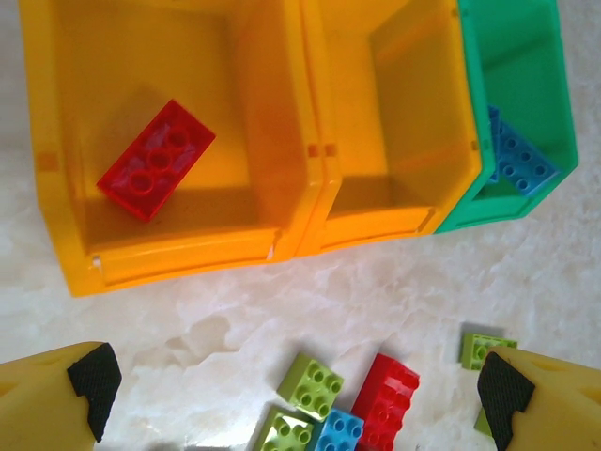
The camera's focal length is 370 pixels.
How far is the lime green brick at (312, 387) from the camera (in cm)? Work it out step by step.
Physical size ≈ 3.6 cm
Edges: (287, 373), (334, 400)
Size in the image = √((334 - 287)² + (400 - 373)²) = 54 px
Distance = focal length × physical size / size in the image = 370 × 3.6 / 54 = 24.7 cm
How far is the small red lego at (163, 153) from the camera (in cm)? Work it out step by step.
Physical size ≈ 6.3 cm
Edges: (121, 205), (193, 118)
Size in the image = √((193 - 121)² + (205 - 118)²) = 113 px
Distance = focal length × physical size / size in the image = 370 × 6.3 / 113 = 20.6 cm
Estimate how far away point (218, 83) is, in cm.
24.3
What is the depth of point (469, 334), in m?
0.328
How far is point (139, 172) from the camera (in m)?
0.198
